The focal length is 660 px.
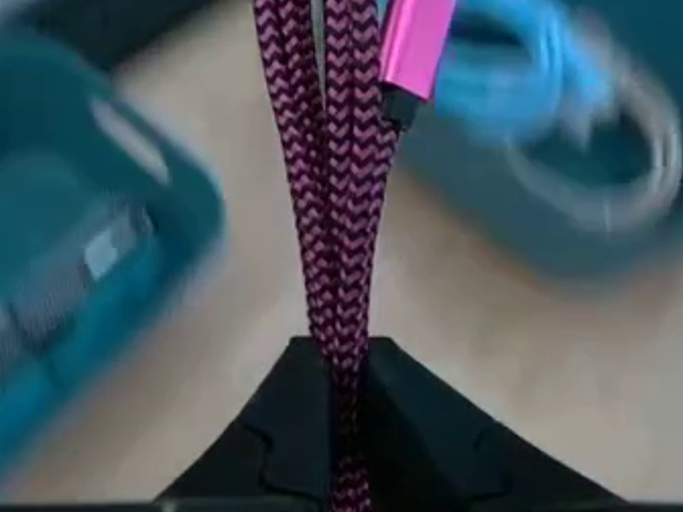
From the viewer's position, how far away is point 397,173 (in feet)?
1.356

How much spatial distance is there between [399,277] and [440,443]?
1.029 ft

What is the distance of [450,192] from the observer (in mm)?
399

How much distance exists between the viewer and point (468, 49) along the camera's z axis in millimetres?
419

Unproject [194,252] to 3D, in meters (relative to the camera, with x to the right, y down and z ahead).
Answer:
(-0.069, -0.001, 0.300)

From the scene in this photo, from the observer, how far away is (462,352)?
14.83 inches

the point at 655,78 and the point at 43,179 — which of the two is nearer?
the point at 43,179

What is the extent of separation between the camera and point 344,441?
0.314ft

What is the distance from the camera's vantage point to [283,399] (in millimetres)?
81

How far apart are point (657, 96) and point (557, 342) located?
0.592ft

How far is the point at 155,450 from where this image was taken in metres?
0.304

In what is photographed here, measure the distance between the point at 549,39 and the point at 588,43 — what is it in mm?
39

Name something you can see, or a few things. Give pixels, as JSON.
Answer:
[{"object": "pink braided USB cable", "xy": [320, 139]}]

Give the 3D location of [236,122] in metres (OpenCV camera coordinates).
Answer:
(-0.064, -0.080, 0.392)

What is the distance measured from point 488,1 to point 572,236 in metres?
0.166

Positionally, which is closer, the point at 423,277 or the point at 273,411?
the point at 273,411

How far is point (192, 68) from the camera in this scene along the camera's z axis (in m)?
0.397

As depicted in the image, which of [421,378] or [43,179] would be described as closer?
[421,378]
